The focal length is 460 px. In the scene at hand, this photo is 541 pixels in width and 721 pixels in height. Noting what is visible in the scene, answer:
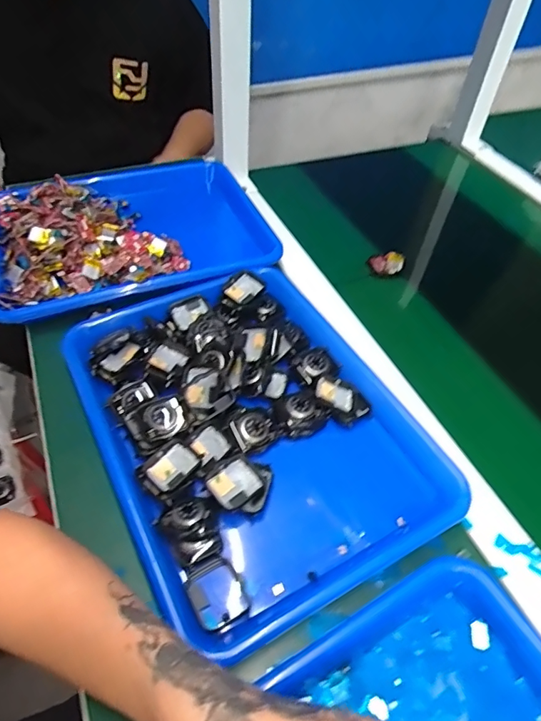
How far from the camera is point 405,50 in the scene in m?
1.198

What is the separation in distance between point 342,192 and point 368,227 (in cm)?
10.5

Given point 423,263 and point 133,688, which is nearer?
point 133,688

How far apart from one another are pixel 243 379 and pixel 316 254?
0.538m

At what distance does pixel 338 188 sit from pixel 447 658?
72.3 cm

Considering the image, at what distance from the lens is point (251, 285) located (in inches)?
20.10

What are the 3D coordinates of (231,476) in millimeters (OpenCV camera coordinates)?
(-32, 95, 376)

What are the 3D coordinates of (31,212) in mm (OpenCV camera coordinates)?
(-280, -174, 537)

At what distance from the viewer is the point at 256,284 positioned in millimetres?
513

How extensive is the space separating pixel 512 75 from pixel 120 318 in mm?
1666

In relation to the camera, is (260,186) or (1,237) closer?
(1,237)

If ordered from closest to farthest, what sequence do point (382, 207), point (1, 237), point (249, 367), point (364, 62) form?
point (249, 367) < point (1, 237) < point (382, 207) < point (364, 62)

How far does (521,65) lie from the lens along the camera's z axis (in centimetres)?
150.9

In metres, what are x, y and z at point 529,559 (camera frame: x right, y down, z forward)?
(0.199, 0.153, 0.359)

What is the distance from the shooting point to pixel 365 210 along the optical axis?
87.9 cm

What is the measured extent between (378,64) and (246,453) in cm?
122.0

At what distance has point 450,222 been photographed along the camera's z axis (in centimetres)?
92.3

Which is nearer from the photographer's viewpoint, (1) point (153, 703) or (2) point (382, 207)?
(1) point (153, 703)

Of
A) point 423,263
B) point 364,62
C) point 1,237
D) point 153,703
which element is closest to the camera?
point 153,703

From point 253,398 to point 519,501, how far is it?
80.3 cm

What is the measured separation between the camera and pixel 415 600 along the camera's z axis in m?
0.320

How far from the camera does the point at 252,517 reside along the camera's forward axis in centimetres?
36.4

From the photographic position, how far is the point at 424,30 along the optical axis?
3.799 ft
